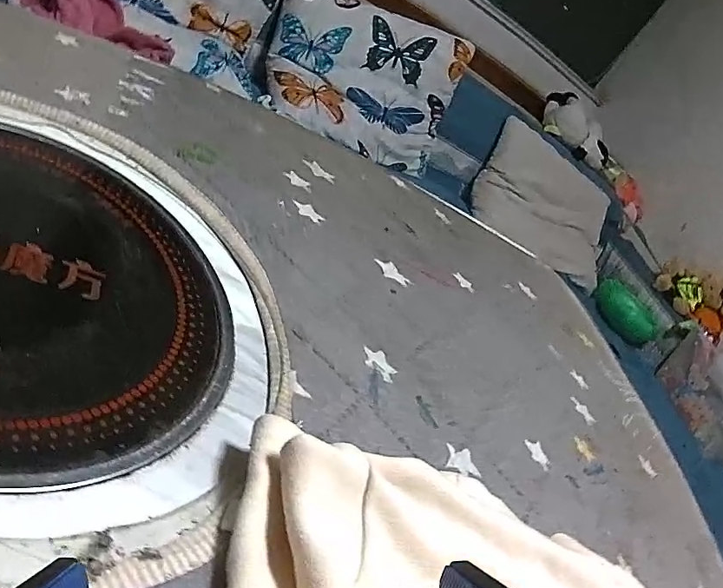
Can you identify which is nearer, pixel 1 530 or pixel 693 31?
pixel 1 530

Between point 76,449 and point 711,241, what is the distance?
262.4 centimetres

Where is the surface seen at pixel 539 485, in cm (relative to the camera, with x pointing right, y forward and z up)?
(10.7, 35.9, -10.8)

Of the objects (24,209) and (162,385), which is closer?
(162,385)

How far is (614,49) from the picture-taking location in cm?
296.8

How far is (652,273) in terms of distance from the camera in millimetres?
2385

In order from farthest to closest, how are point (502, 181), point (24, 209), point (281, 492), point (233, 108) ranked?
point (502, 181), point (233, 108), point (24, 209), point (281, 492)

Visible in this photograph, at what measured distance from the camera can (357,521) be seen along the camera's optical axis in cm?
19.7

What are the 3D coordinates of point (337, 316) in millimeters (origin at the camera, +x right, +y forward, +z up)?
(-13, 359, -13)

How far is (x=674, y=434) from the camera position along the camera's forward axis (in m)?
1.74

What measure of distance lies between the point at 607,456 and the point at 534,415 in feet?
0.30

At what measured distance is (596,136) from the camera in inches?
96.05

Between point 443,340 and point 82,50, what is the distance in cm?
35.1

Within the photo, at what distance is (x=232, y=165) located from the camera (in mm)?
434

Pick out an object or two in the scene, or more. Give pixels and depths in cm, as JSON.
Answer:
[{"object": "star-printed cloth", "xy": [436, 340], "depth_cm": 41.3}]

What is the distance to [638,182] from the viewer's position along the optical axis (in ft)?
8.90

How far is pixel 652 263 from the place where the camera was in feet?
8.02

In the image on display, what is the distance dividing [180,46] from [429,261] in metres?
1.21
